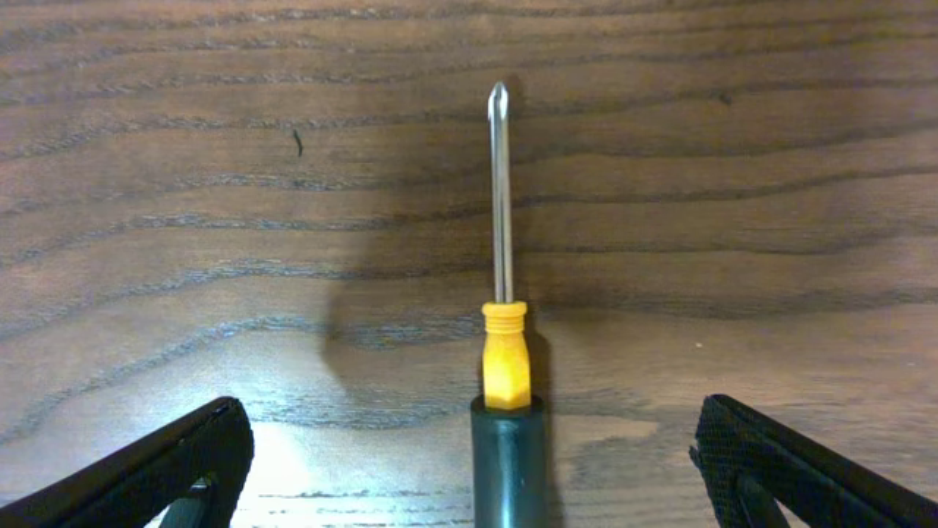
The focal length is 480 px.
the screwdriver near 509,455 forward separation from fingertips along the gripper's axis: 0.008 meters
